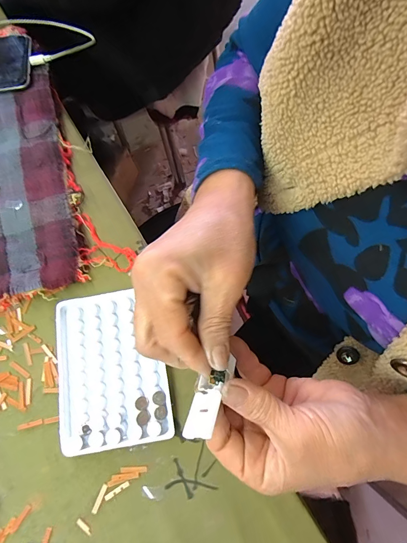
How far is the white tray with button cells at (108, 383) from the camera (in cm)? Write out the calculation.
Edge pixels: (115, 291), (115, 448)
True span: about 13.9 cm
Span in the image = 448 - 291 = 157 px
Focal length: about 320 px
Depth = focal length * true span / span in the image = 320 * 13.9 / 157 = 28.3 cm
